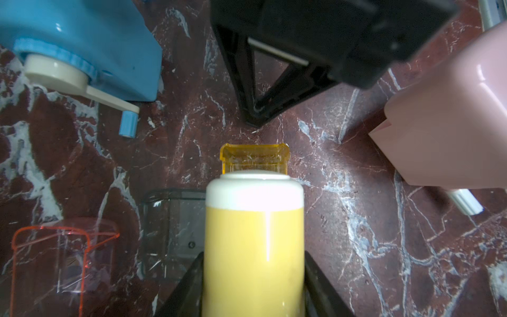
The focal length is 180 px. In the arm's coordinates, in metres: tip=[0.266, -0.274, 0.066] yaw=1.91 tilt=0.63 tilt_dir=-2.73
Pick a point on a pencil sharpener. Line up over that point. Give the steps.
Pencil sharpener: at (254, 241)
Spot straight below the gripper: (253, 257)
Error right in the image ≈ 0.002 m
Error up in the image ≈ 0.016 m
Image right, in the arm's axes = (cos(yaw), sin(yaw)) = (cos(1.91), sin(1.91)) = (-0.333, 0.943)
Image up, in the arm's axes = (-sin(yaw), cos(yaw)) = (-0.943, -0.333)
Move = error right · image right + error up · image up = 0.002 · (-0.333, 0.943) + 0.016 · (-0.943, -0.333) = (-0.016, -0.003) m
Goal = tip + move = (0.266, -0.274) + (-0.016, -0.003) = (0.250, -0.277) m
Distance to move = √((-0.016)² + (-0.003)²) = 0.016 m
Lined up already (within 0.02 m)? 0.016 < 0.02, so yes
